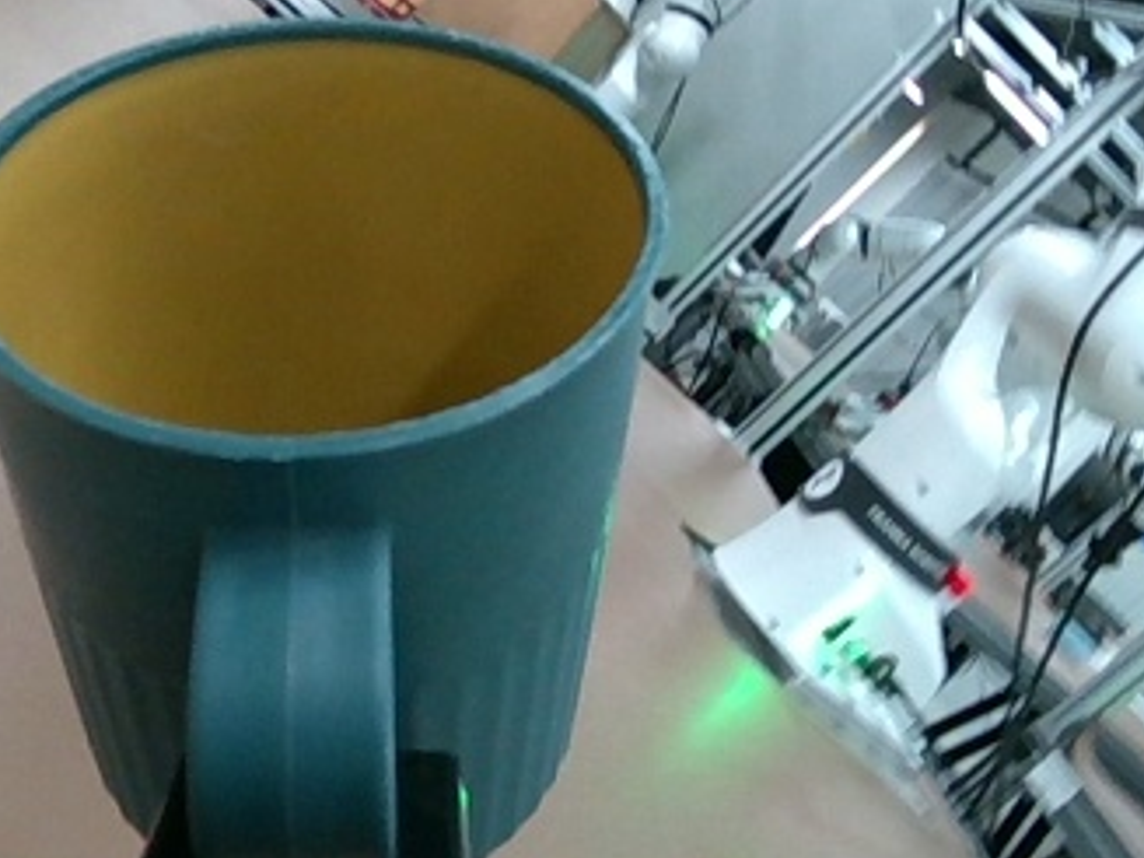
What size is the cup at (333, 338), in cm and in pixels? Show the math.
Physical span: about 10.6 cm
Edge pixels: (235, 30), (495, 844)
Apparent span = sqrt((495 - 235)^2 + (844 - 30)^2) = 855 px
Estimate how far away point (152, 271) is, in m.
0.18
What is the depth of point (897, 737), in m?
1.02
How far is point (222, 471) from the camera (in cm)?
11.7
